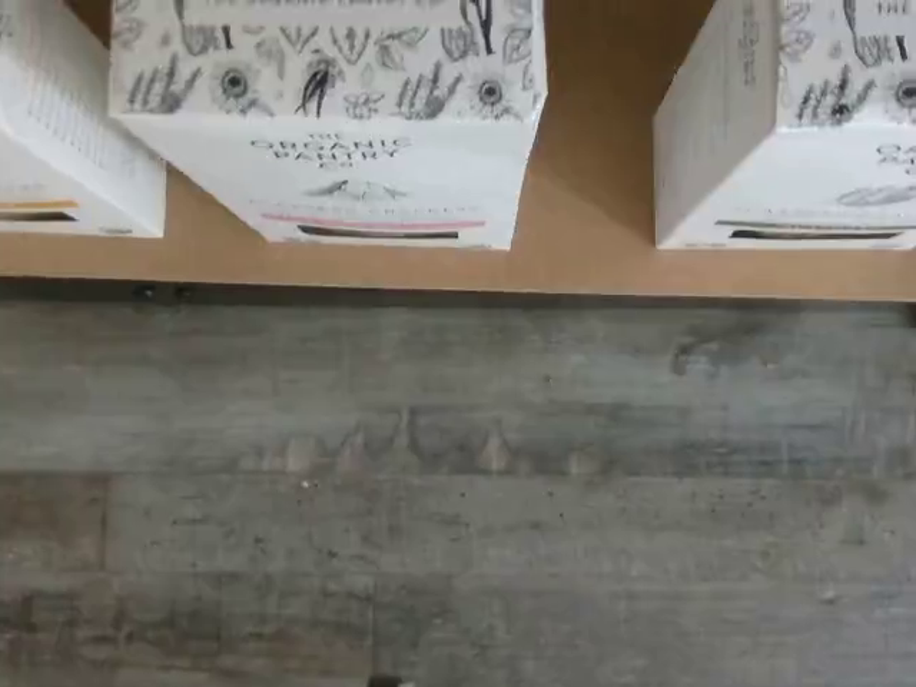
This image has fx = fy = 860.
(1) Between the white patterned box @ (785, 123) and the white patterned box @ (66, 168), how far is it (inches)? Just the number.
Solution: 9.9
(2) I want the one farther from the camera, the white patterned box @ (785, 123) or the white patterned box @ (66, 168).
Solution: white patterned box @ (66, 168)
